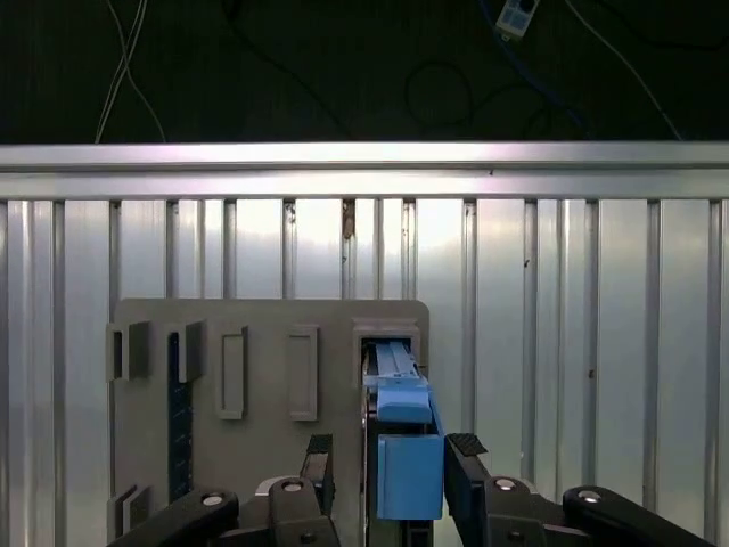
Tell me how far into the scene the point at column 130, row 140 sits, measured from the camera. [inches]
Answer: 45.9
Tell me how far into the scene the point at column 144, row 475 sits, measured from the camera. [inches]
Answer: 11.8
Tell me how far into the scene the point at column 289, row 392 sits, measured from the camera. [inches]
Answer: 11.3
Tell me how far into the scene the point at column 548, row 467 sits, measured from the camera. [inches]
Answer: 11.7
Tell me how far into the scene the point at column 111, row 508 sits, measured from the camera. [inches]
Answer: 10.8
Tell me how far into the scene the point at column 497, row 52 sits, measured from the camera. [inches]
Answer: 43.8
